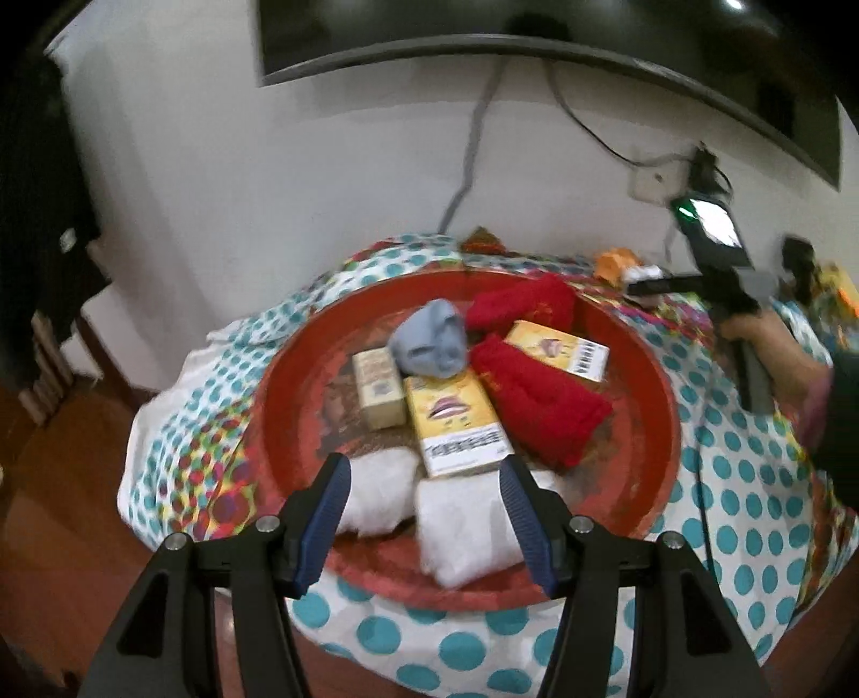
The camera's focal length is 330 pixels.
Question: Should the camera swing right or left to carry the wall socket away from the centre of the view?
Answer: left

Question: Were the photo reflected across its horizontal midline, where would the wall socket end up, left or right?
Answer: right

